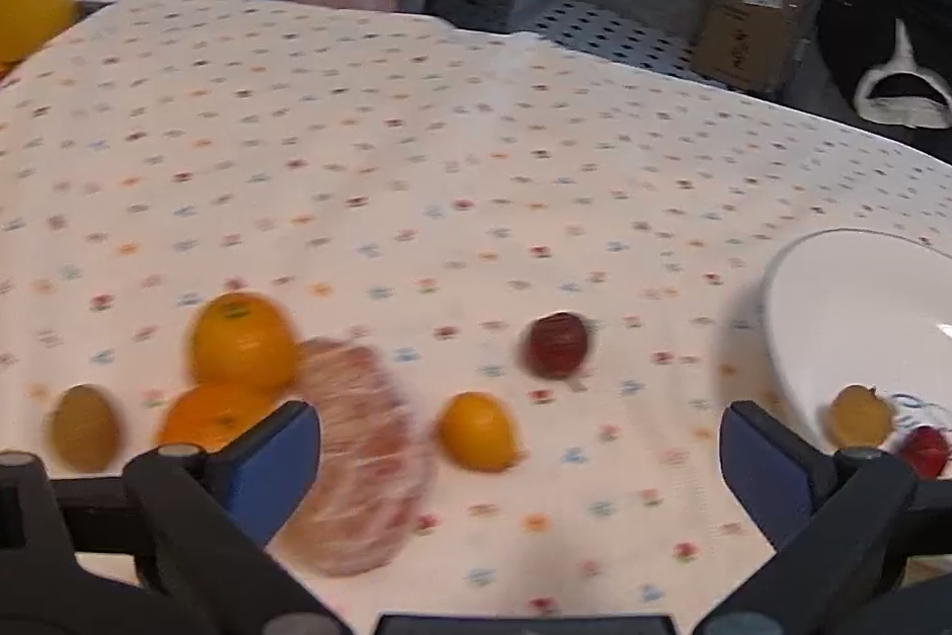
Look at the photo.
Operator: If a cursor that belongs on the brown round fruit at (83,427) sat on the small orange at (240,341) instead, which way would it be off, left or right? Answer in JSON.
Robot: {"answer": "right"}
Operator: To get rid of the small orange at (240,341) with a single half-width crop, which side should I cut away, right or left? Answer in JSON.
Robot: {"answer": "left"}
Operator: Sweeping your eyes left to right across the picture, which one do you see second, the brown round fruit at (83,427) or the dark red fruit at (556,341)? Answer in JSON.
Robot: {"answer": "the dark red fruit"}
